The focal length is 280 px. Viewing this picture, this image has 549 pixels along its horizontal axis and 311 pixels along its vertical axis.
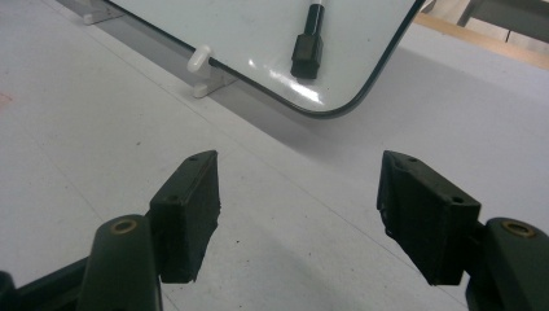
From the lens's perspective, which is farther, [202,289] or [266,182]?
[266,182]

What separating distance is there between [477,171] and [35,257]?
0.273 meters

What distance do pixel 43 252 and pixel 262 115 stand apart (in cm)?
15.4

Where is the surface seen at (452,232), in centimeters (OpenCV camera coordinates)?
(4.4, 1.9, 6.9)

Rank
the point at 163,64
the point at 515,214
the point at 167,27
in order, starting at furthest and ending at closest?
1. the point at 163,64
2. the point at 167,27
3. the point at 515,214

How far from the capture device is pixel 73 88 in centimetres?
22.1

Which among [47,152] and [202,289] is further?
[47,152]

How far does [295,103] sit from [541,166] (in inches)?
7.51

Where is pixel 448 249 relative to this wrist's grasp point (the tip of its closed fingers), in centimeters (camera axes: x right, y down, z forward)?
(3.5, 1.7, -4.2)

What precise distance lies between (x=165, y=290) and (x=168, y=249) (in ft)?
0.258

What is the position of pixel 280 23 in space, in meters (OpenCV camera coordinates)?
(0.004, -0.090, 0.193)

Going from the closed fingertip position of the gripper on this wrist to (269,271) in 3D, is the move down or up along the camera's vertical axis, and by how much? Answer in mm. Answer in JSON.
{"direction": "down", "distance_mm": 53}

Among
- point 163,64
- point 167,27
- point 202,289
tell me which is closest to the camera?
point 202,289

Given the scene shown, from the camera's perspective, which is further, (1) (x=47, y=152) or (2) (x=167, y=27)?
(2) (x=167, y=27)

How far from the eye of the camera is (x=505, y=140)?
8.76 inches

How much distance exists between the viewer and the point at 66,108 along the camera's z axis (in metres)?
0.207

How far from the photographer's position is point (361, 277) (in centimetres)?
14.4

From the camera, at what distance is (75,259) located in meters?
0.140

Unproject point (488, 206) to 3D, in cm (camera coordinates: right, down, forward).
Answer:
(13.8, 3.3, 18.0)

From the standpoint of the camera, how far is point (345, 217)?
16.7cm

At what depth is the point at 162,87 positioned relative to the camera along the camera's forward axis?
0.755ft

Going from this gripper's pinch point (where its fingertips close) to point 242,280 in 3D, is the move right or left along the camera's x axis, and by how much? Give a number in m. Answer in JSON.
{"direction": "left", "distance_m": 0.024}

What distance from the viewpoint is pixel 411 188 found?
82 millimetres

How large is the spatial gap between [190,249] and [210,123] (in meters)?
0.145

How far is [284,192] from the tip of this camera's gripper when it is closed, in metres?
0.064

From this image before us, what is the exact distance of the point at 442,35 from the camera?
0.333 metres

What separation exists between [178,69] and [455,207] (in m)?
0.239
